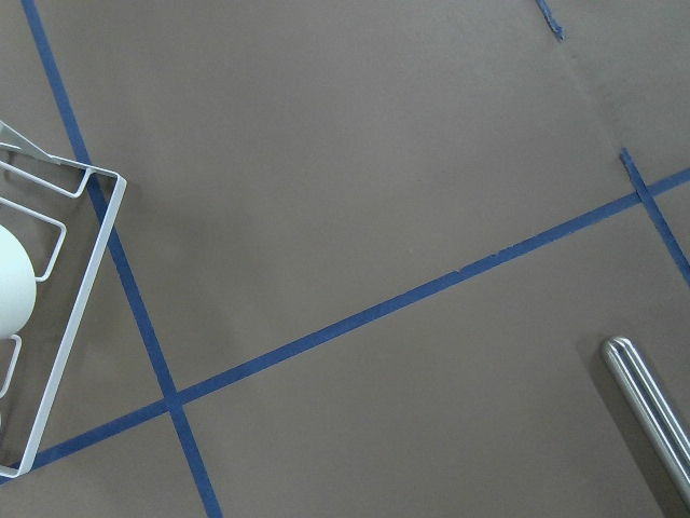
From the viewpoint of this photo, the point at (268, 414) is 0.368 m away.
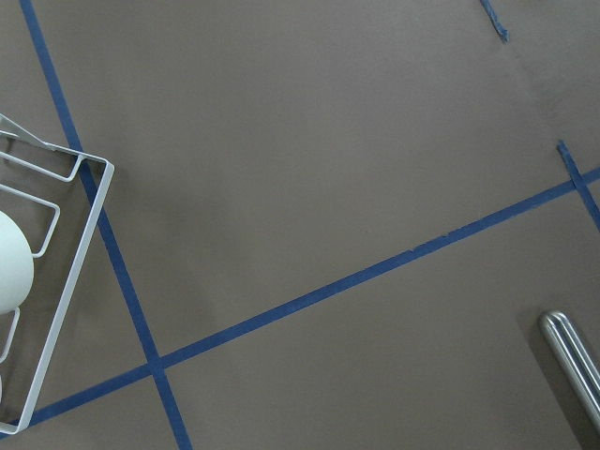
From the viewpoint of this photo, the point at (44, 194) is 0.376 m away.
